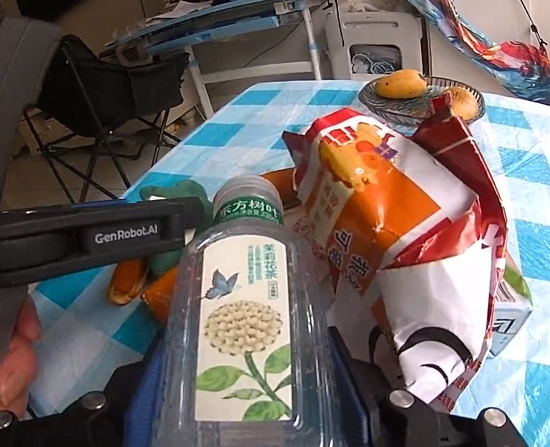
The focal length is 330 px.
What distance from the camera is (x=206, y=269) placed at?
11.7cm

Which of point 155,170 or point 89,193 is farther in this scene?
point 89,193

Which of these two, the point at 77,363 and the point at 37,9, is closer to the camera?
the point at 77,363

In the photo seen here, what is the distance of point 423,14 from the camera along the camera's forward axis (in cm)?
84.8

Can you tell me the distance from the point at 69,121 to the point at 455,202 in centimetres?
115.6

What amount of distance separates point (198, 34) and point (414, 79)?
941 mm

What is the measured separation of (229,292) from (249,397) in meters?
0.038

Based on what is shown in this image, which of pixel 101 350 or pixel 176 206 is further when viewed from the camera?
pixel 101 350

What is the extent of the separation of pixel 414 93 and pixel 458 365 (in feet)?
1.122

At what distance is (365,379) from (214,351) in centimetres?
4.5

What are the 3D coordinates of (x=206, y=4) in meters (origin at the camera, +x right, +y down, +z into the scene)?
(-0.245, -0.873, 1.076)

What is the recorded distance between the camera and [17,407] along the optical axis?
91mm

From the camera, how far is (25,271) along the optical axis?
2.82 inches

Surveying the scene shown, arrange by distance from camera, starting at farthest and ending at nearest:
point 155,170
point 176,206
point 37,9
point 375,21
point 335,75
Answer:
point 37,9 > point 335,75 > point 375,21 > point 155,170 > point 176,206

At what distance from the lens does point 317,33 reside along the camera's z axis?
113.3 centimetres

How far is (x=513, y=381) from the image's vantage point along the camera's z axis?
0.105 meters

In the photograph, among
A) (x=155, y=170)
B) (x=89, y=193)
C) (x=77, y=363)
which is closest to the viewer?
(x=77, y=363)

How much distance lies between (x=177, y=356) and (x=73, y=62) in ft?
3.104

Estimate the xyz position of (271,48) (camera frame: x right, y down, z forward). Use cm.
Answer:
(-0.1, -80.0, 135.2)

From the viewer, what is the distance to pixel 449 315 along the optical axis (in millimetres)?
83

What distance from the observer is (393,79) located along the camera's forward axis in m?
0.341

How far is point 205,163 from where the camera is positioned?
31.0cm

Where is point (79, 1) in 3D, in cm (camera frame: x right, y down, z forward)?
(-117.9, -145.6, 146.3)
